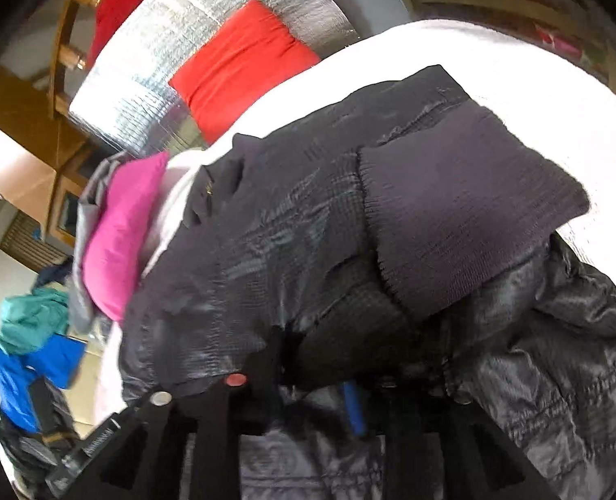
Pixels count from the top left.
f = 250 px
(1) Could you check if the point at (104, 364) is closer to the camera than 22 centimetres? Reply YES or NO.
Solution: NO
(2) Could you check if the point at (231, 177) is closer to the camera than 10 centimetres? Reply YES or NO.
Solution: NO
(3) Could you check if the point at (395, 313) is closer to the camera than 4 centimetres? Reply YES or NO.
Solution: NO
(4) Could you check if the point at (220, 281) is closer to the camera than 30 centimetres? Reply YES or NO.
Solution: YES
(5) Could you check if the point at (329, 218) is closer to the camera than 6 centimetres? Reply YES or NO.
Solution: NO
